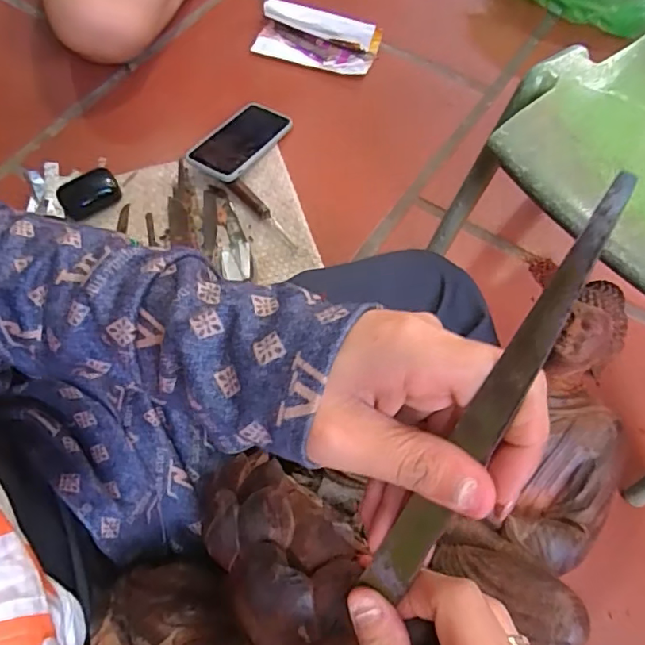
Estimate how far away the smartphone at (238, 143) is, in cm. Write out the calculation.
Edges: (203, 173), (277, 112)
Actual size across the view ≈ 13.6 cm
Size in the image = √((277 − 203)² + (173 − 112)²) = 96 px
Focal length ≈ 530 px
Depth = focal length × actual size / size in the image = 530 × 13.6 / 96 = 75.1 cm
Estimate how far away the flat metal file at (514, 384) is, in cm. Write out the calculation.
Edges: (636, 178), (378, 593)
Actual size across the view ≈ 15.8 cm
Size in the image = √((636 − 378)² + (593 − 178)²) = 489 px
Depth = focal length × actual size / size in the image = 530 × 15.8 / 489 = 17.1 cm
